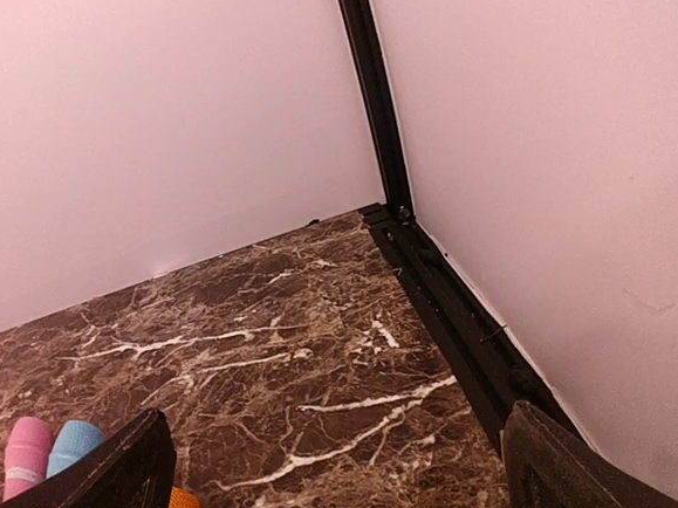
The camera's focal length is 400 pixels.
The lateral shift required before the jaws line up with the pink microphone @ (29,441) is 26.5 cm left.
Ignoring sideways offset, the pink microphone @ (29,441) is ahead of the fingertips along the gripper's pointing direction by 7.7 cm.
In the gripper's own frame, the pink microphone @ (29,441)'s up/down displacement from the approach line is 17.8 cm down.
